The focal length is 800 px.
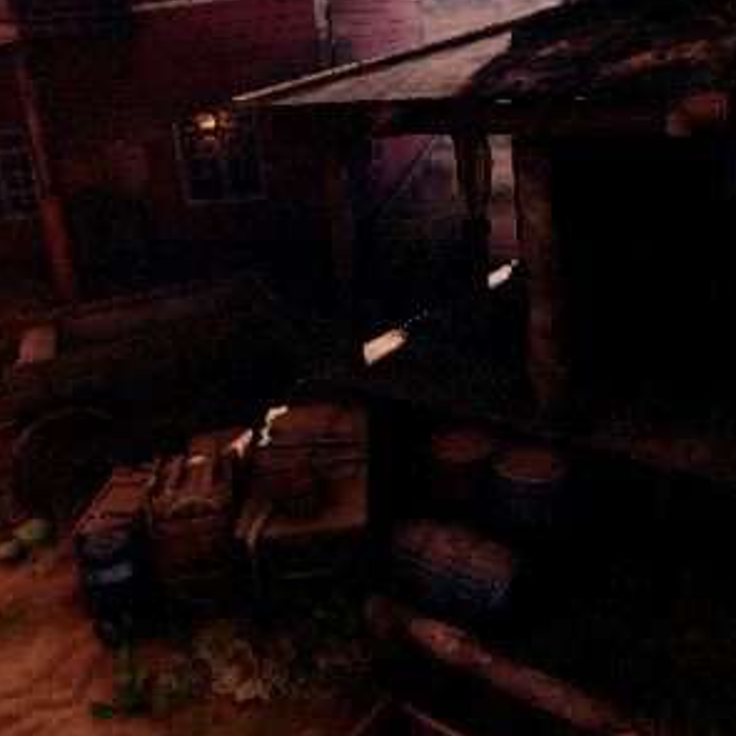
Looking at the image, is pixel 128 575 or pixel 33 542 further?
pixel 33 542

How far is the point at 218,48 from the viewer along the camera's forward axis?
38.8 ft

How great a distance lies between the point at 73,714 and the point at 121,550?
3.51 ft

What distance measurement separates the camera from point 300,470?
685cm

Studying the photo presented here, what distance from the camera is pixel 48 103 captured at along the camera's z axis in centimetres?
1273

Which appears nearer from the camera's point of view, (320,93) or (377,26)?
(320,93)

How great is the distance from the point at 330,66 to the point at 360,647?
8.61 metres

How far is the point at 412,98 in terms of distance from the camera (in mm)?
5663

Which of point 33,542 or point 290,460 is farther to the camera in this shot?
point 33,542

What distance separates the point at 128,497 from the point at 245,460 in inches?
41.2

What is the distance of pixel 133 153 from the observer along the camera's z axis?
12.8m

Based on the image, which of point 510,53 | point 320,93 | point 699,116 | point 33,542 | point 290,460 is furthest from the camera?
point 33,542

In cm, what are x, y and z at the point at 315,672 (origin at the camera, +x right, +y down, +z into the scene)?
(-36, 206, 602)

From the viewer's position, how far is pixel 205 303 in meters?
9.59

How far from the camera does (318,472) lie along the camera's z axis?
6282mm

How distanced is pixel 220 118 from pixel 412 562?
8.80 m

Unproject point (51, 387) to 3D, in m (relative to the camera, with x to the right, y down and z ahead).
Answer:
(-3.00, 0.12, 7.80)

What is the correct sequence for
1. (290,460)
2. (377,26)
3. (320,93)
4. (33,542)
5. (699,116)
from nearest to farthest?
(699,116) < (320,93) < (290,460) < (33,542) < (377,26)

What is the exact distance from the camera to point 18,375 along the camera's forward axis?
7.67 metres

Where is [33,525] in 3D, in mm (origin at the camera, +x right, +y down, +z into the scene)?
(-3088, 1373, 7826)

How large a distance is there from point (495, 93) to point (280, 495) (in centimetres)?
337

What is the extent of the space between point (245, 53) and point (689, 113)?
9020mm

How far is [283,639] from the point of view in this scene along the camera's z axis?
6.17m
